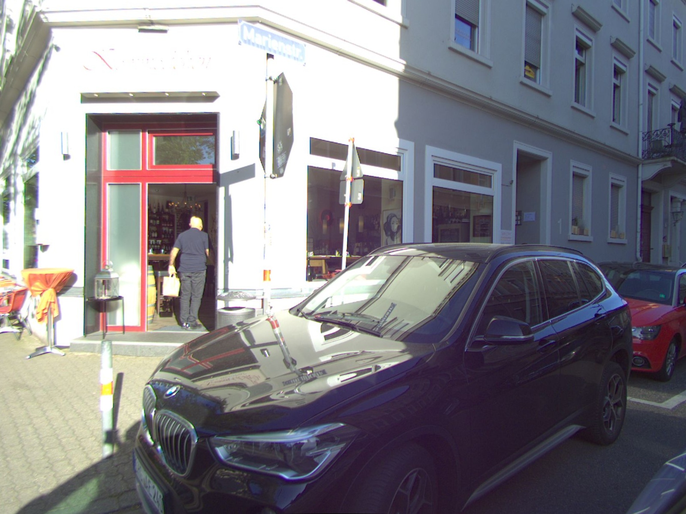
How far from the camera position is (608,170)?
13.1 m

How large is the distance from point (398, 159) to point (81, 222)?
5278mm

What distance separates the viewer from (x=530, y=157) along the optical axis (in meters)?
11.1

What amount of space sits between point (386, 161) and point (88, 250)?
5239 mm

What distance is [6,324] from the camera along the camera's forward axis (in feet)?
23.9

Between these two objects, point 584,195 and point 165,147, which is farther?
point 584,195

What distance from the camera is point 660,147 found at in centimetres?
1440

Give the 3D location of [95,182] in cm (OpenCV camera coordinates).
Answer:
(-358, -104, 611)

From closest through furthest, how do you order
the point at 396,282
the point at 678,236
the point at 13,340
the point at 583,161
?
1. the point at 396,282
2. the point at 13,340
3. the point at 583,161
4. the point at 678,236

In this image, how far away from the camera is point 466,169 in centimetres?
985

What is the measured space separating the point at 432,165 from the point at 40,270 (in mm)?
6435

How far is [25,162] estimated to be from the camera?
837cm

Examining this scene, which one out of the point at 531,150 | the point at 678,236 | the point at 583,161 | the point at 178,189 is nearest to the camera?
the point at 531,150

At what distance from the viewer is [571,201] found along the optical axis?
11.6 m

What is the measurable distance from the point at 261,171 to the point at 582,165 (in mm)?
10097

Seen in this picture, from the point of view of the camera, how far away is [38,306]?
17.9ft

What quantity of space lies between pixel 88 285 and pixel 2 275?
19.0 feet

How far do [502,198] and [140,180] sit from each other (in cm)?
736

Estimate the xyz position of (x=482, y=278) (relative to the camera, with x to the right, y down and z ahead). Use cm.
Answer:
(86, 13, 264)

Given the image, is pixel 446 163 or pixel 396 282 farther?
pixel 446 163

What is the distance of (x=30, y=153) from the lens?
25.7 feet

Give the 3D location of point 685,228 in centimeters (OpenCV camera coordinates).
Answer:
(1471, -119, 1845)

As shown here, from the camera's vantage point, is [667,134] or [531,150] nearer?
[531,150]
